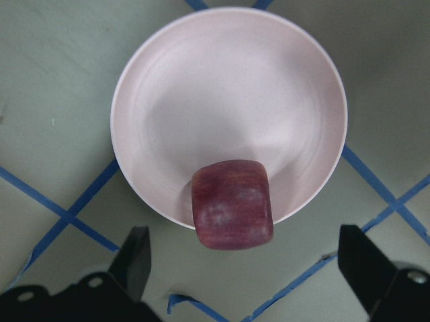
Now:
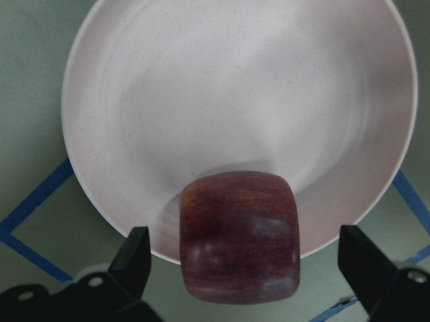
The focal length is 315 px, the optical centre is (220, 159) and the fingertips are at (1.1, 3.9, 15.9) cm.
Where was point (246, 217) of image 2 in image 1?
[232, 188]
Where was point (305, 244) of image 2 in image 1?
[284, 210]
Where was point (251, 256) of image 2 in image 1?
[237, 213]
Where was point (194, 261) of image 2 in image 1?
[202, 219]
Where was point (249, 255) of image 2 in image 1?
[236, 213]
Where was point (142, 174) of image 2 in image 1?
[165, 167]
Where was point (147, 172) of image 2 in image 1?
[168, 166]
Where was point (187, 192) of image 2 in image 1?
[195, 176]
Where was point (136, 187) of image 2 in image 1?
[161, 177]
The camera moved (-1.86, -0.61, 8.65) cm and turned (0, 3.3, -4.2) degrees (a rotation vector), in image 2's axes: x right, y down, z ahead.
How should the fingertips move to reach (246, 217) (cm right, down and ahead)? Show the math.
In image 1: (232, 188)
Lens distortion: small
Corrected for the turn = (232, 188) rotated by (0, -3.3, 4.2) degrees = (212, 188)
Parallax in x = 212 - 246 = -34 px
Pixels from centre = 212 - 220 = -8 px
Depth = (focal length * move right - pixels from centre * move ahead) / parallax = (315 * (-1.86) - (-8) * 8.65) / (-34) = (-585.9 - (-69.2)) / (-34) = -516.7 / (-34) = 15.2 cm
Right of the camera = (x - centre x) * depth / focal length = (246 - 220) * 15.2 / 315 = 1.3 cm
Down from the camera = (y - centre y) * depth / focal length = (217 - 159) * 15.2 / 315 = 2.8 cm
Offset = (right, down, depth) - fingertips = (1.3, 2.8, 15.2) - (1.1, 3.9, 15.9) = (0.2, -1.1, -0.7) cm
Between the fingers? maybe
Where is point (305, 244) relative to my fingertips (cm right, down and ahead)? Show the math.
In image 1: (284, 210)
Lens distortion: small
Corrected for the turn = (284, 210) rotated by (0, -3.3, 4.2) degrees = (261, 213)
Parallax in x = 261 - 305 = -44 px
Pixels from centre = 261 - 220 = 41 px
Depth = (focal length * move right - pixels from centre * move ahead) / parallax = (315 * (-1.86) - 41 * 8.65) / (-44) = (-585.9 - 354.65) / (-44) = -940.55 / (-44) = 21.4 cm
Right of the camera = (x - centre x) * depth / focal length = (305 - 220) * 21.4 / 315 = 5.8 cm
Down from the camera = (y - centre y) * depth / focal length = (244 - 159) * 21.4 / 315 = 5.8 cm
Offset = (right, down, depth) - fingertips = (5.8, 5.8, 21.4) - (1.1, 3.9, 15.9) = (4.7, 1.9, 5.5) cm
Between the fingers? no
